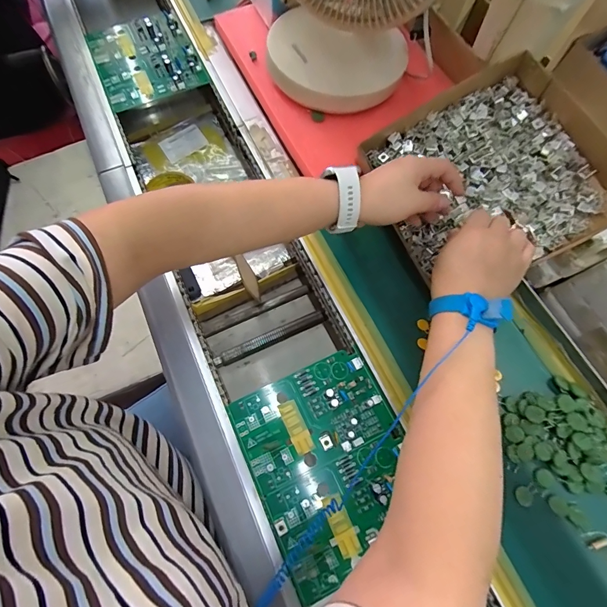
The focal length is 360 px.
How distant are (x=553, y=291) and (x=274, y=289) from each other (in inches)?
14.77

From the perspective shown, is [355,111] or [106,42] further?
[106,42]

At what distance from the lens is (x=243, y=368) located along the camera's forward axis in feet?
1.698

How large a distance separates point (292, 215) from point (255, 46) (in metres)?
0.354

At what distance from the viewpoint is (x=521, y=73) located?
0.434m

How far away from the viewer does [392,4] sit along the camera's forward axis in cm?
37.9

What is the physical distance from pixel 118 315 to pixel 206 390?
1.130 feet

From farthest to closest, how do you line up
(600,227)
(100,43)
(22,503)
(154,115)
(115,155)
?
(154,115), (100,43), (115,155), (600,227), (22,503)

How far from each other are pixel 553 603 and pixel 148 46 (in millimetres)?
869

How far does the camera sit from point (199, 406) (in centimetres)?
38.7

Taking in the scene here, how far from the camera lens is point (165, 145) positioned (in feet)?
1.940

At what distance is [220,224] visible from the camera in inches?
12.88

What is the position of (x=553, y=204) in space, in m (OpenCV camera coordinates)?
(0.274, -0.111, 0.420)

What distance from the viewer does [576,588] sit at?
1.197 feet

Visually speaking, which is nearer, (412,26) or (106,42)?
(412,26)

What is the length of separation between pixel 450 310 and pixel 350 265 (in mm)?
212

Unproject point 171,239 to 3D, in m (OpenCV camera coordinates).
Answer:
(-0.121, -0.058, 0.314)

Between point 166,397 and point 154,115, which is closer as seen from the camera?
point 166,397

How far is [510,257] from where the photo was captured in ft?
1.186

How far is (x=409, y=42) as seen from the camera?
505 mm

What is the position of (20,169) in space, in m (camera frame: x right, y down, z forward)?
(-0.603, -0.283, 0.701)

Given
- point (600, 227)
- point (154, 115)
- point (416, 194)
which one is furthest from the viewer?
point (154, 115)

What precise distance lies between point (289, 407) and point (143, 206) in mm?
255
